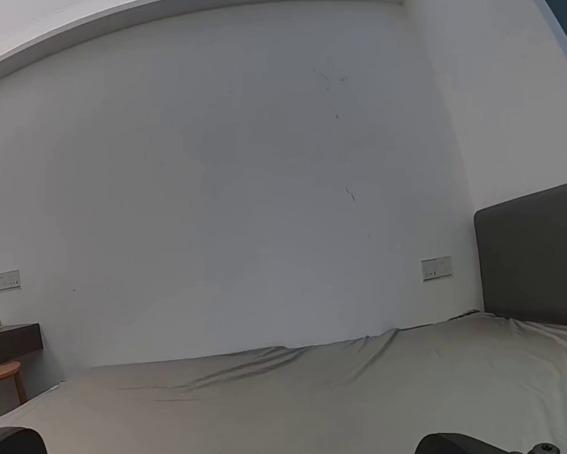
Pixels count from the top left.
(1) What's the depth to pixel (240,310)?
a: 4.5 feet
b: 8.3 feet
Solution: a
(2) What's the depth to pixel (359,135)?
a: 3.2 feet
b: 5.1 feet
Solution: b
(3) What's the depth to pixel (149,90)?
a: 2.4 feet
b: 10.0 feet
c: 4.9 feet
Solution: c
(4) What's the depth to pixel (50,87)?
a: 4.7 feet
b: 1.6 feet
c: 2.8 feet
Solution: a
(5) What's the depth to pixel (80,365)?
a: 4.1 feet
b: 1.9 feet
Solution: a
(6) What's the depth to pixel (24,222)?
a: 4.4 feet
b: 2.6 feet
c: 0.9 feet
d: 1.6 feet
Solution: a
(7) Give me the range from the camera to pixel (302,74).
a: 5.2 feet
b: 3.4 feet
Solution: a
